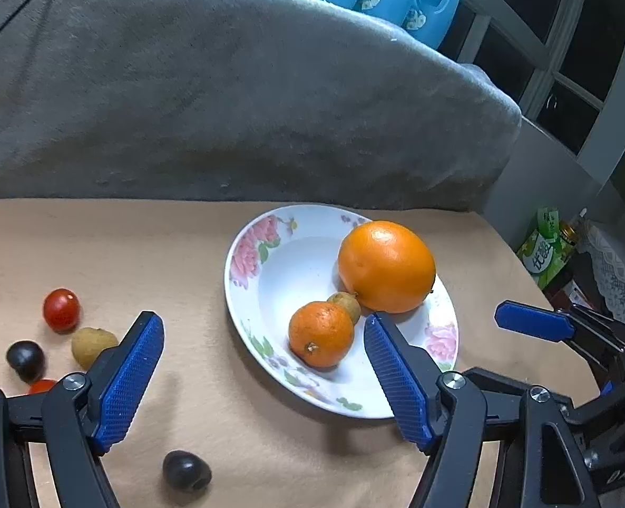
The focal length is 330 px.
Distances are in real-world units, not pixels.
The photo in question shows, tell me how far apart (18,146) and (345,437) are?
307 millimetres

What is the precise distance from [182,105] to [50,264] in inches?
5.85

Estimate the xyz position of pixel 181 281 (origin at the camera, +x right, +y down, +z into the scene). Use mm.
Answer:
(-89, 20, 208)

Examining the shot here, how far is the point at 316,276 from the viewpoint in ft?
0.82

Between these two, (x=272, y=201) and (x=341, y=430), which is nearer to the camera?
(x=341, y=430)

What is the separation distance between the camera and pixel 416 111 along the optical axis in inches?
11.11

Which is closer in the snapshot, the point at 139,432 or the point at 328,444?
the point at 139,432

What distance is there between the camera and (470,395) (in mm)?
73

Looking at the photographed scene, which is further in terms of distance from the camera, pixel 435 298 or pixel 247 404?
pixel 435 298

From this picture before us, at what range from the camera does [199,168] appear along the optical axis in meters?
0.25

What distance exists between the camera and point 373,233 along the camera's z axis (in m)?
0.22

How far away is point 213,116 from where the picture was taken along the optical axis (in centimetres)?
21.7

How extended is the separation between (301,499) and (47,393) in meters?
0.14

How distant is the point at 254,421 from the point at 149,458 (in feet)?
0.20

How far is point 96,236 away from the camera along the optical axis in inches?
7.92

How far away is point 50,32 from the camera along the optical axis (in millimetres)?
116

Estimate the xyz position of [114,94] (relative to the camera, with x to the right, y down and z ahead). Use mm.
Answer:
(-132, -108, 171)
